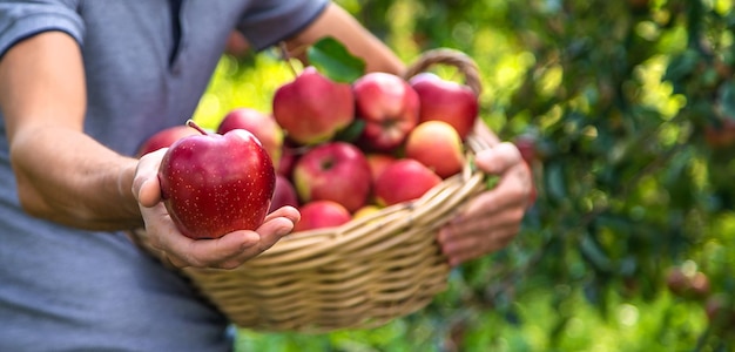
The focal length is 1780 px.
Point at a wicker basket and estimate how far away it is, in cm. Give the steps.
Pixel: (351, 257)
Endpoints: (238, 324), (489, 144)
Size in the image = sqrt((489 - 238)^2 + (324 - 144)^2) = 309 px
True size: about 28.8 cm
Distance from the camera = focal length * true size / size in the image = 1780 * 28.8 / 309 = 165.9 cm
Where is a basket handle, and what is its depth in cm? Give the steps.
Pixel: (449, 60)
Endpoints: (417, 59), (479, 74)
Size in the image = sqrt((479 - 417)^2 + (74 - 59)^2) = 64 px
True size: about 7.1 cm
Distance from the camera = focal length * true size / size in the image = 1780 * 7.1 / 64 = 197.5 cm
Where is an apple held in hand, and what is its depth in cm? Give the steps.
Pixel: (216, 183)
Endpoints: (162, 194), (274, 171)
Size in the image = sqrt((274 - 162)^2 + (194 - 171)^2) = 114 px
True size: about 8.9 cm
Distance from the camera = focal length * true size / size in the image = 1780 * 8.9 / 114 = 139.0 cm
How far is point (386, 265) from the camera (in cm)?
165.5
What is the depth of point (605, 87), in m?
2.12
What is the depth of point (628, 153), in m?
2.11
